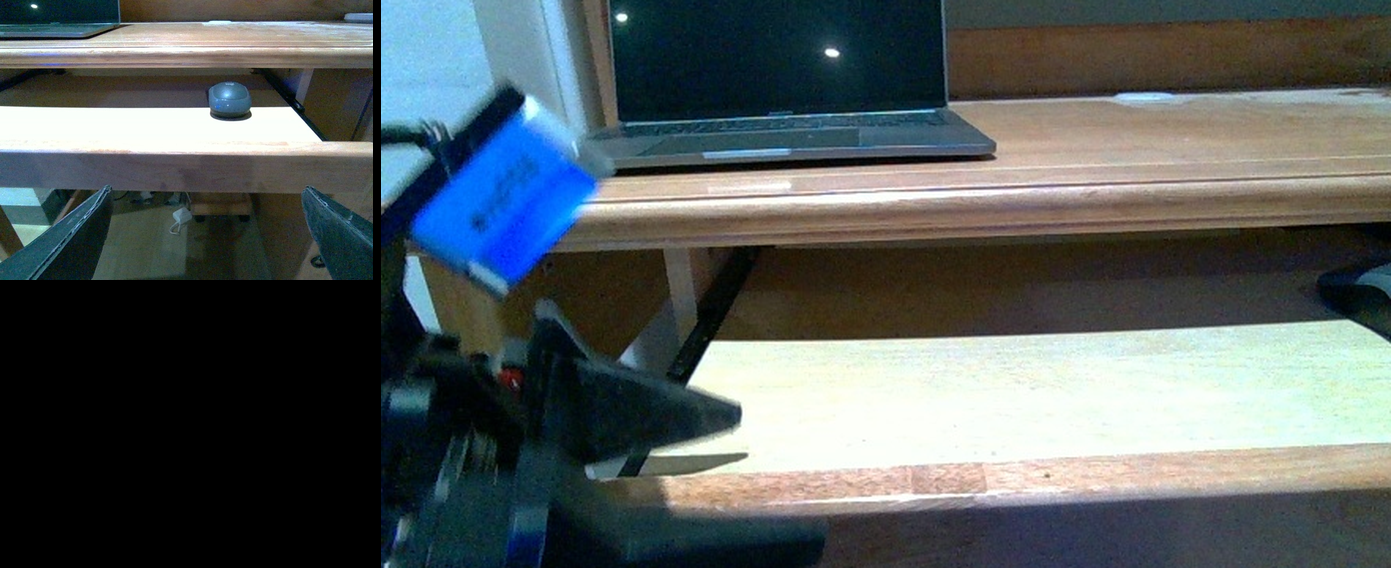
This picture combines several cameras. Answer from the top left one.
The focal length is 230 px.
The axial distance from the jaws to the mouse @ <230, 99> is 20.1 cm.
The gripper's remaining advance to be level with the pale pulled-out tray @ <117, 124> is 18.7 cm.
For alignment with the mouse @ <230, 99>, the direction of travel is right.
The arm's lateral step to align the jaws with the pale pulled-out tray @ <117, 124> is 9.5 cm to the left.
